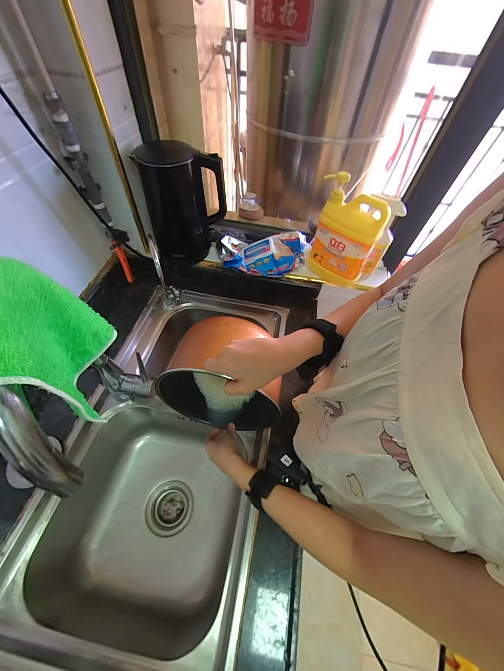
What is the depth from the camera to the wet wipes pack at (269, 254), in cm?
71.6
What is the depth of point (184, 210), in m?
0.597
